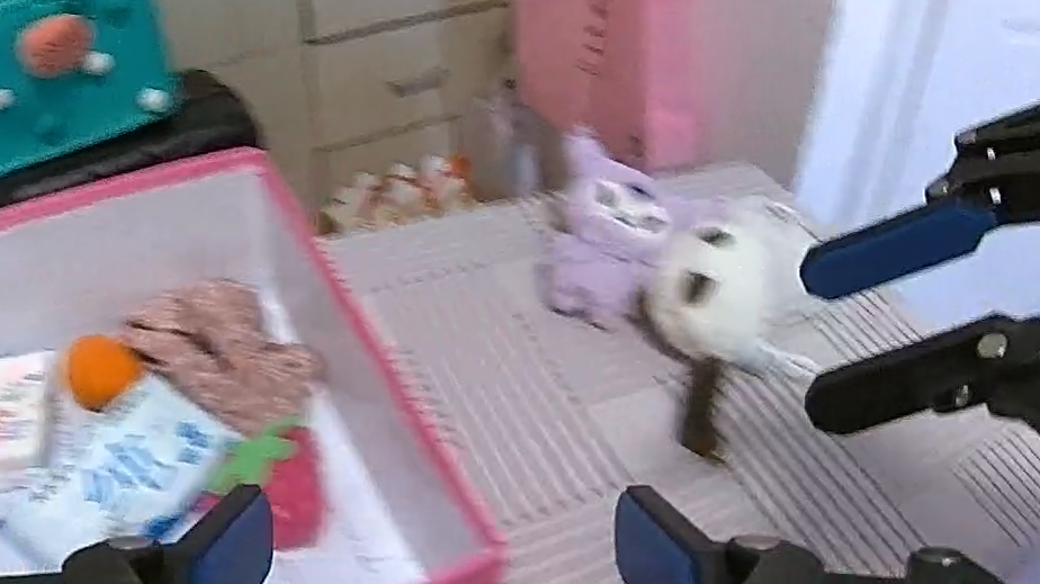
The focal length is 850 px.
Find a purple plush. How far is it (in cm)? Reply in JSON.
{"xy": [621, 217], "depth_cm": 49.2}
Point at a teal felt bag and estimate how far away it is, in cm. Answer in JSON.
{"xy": [33, 64], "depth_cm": 78.9}
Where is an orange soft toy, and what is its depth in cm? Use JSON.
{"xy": [101, 365], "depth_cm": 41.7}
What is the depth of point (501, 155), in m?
1.31
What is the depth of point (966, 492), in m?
0.40
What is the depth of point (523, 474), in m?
0.41
